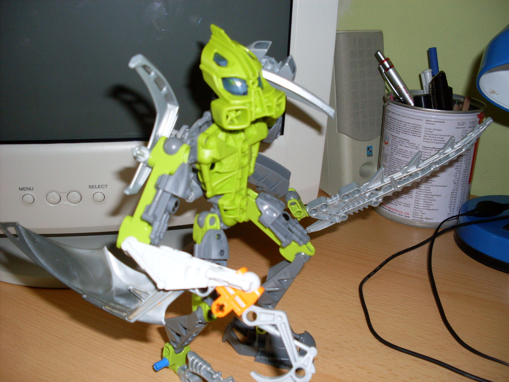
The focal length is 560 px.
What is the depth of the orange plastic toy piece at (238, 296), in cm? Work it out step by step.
Endpoints: (212, 312), (257, 275)
Actual size ≈ 2.9 cm
Apparent size = √((257 - 212)² + (312 - 275)²) = 58 px
Depth = focal length · actual size / apparent size = 560 · 2.9 / 58 = 28.0 cm
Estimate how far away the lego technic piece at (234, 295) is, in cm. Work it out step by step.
Endpoints: (213, 314), (256, 275)
Actual size ≈ 2.9 cm
Apparent size = √((256 - 213)² + (314 - 275)²) = 58 px
Depth = focal length · actual size / apparent size = 560 · 2.9 / 58 = 28.0 cm
